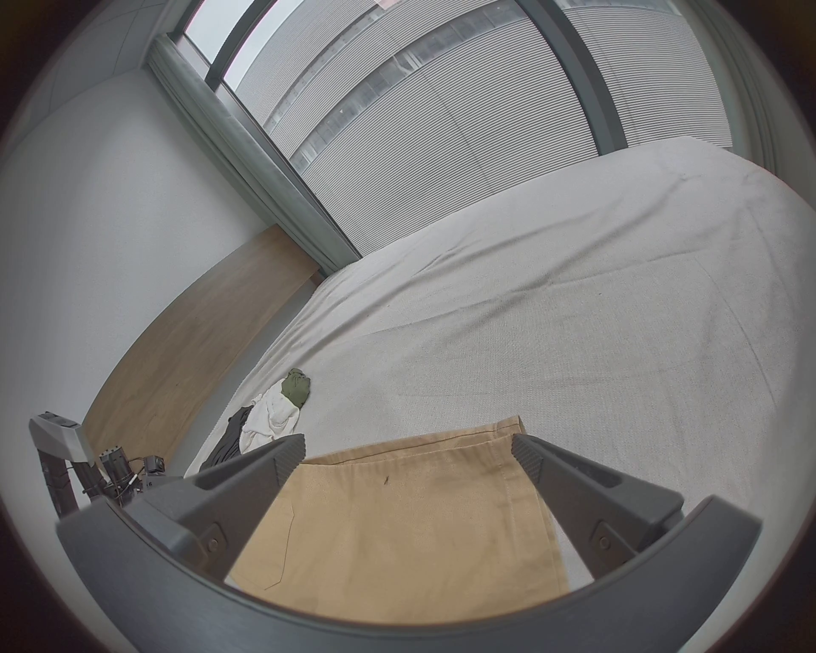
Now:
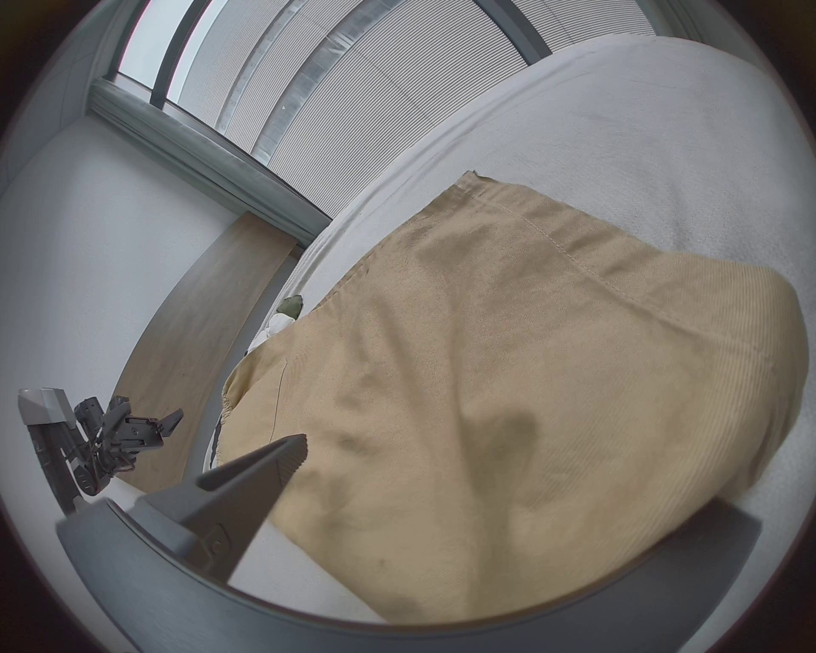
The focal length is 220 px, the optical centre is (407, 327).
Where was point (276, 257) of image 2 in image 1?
[294, 281]
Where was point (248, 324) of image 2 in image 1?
[250, 349]
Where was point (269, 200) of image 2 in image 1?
[300, 221]
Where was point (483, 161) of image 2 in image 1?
[542, 407]
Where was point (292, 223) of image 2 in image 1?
[318, 249]
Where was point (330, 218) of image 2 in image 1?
[358, 254]
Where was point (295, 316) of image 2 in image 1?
[299, 406]
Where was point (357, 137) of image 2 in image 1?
[404, 182]
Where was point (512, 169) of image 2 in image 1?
hidden
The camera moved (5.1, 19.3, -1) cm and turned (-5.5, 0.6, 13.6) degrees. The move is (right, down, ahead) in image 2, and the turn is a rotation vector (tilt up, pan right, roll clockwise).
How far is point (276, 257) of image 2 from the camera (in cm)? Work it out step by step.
In image 1: (294, 281)
Lens distortion: too large to triangulate
Estimated depth ≈ 112.9 cm
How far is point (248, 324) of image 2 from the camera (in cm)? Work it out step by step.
In image 1: (250, 349)
Lens distortion: too large to triangulate
Estimated depth ≈ 93.2 cm
